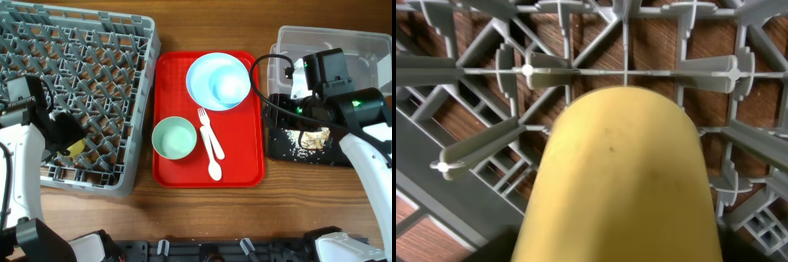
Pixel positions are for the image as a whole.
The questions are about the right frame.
[request] hmm, the grey rack @ column 751, row 71... left of my hand or right?
[reply] right
[request] How much do I need to move up or down, in my own frame, to center the gripper on the grey rack @ column 751, row 71 in millimeters? Digits only. Use signs: + is up.
[reply] +44
[request] How much more forward travel do the fingers need to be level with the grey rack @ column 751, row 71 in millimeters? Digits only.
[reply] 84
[request] Determine the left-right offset of the dull-yellow cup @ column 620, row 194 from the fingertips. (in millimeters) Digits only. Use signs: + is right.
[reply] +1
